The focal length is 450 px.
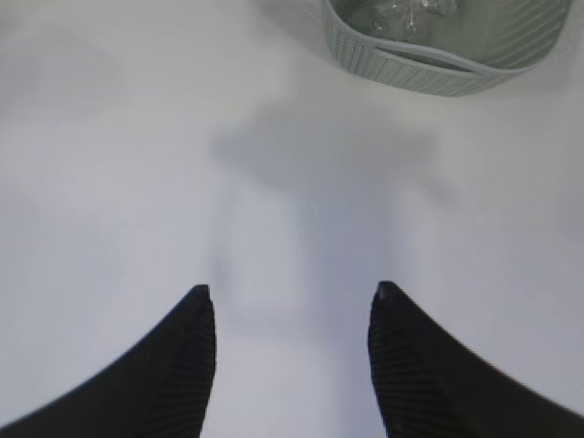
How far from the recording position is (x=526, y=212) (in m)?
0.35

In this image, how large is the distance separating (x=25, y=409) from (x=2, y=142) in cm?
20.1

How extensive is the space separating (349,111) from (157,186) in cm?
16.2

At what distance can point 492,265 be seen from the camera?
34.7cm

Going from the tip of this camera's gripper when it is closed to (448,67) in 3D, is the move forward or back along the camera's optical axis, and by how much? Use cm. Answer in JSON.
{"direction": "forward", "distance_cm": 16.6}

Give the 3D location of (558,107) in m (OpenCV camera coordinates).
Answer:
(0.211, -0.075, 0.361)

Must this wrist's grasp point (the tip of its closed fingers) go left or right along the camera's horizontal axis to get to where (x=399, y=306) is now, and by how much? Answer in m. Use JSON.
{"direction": "right", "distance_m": 0.025}

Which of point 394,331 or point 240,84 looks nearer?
point 394,331

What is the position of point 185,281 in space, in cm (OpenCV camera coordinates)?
(-8.3, 6.1, 34.2)

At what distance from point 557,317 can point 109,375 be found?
1.179 ft

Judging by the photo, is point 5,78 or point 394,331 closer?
point 394,331

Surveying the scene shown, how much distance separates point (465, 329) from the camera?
1.121 feet

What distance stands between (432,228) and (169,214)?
205 millimetres

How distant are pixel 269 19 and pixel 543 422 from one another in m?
0.35

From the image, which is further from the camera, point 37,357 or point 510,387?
point 37,357

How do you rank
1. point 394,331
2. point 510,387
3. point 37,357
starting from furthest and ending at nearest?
point 37,357
point 394,331
point 510,387

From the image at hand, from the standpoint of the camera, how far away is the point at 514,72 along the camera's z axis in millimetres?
269

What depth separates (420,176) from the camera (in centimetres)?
35.3

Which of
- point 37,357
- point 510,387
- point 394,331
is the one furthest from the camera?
point 37,357

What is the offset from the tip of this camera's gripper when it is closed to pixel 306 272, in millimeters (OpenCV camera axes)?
(11, 29, 223)

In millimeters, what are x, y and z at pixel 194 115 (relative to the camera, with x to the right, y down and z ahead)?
(-78, -68, 354)

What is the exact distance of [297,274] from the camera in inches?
13.53

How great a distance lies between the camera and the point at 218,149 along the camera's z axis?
0.35m

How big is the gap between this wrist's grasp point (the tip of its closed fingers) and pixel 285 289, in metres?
0.23

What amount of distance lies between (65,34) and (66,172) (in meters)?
0.11

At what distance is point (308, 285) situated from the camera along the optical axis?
1.125 ft

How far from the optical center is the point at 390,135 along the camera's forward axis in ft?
1.17
